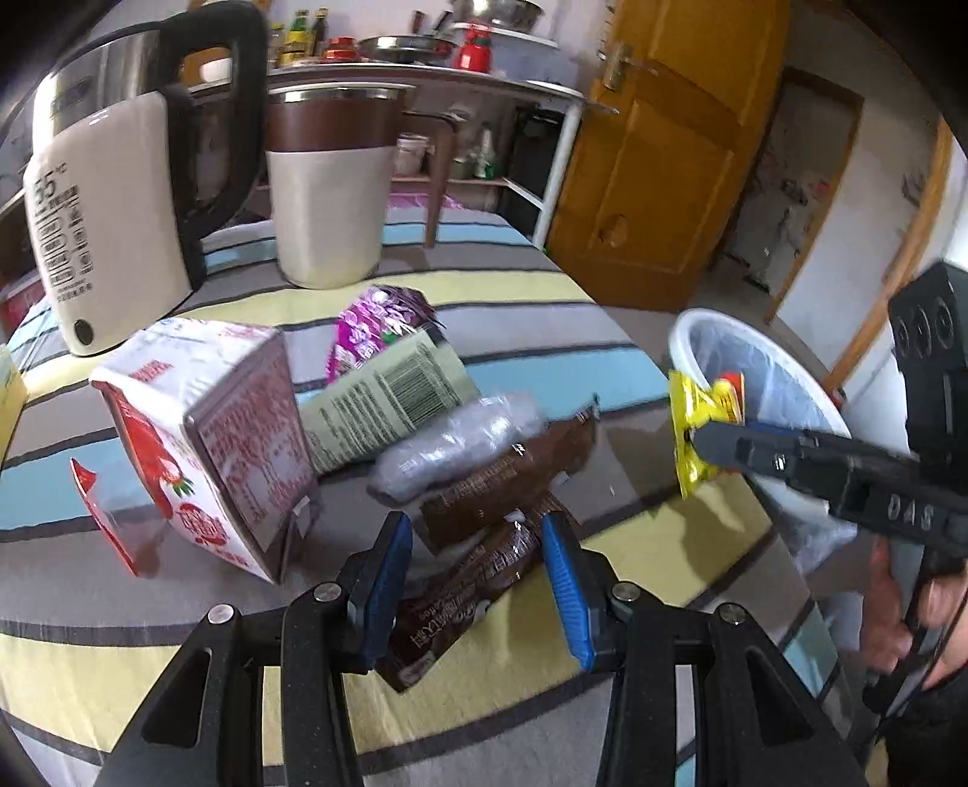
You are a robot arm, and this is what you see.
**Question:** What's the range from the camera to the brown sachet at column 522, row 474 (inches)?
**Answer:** The brown sachet at column 522, row 474 sits about 5in away.

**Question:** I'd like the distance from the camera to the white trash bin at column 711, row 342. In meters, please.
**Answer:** I'd say 0.33m.

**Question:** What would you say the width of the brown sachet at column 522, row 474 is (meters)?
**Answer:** It measures about 0.02m.

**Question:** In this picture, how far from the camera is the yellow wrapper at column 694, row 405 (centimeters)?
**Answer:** Maybe 13cm.

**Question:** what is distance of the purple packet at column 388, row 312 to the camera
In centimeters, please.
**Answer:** Its depth is about 14cm.

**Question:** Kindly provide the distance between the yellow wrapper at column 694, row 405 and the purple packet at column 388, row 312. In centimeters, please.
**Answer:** Straight line: 13cm.

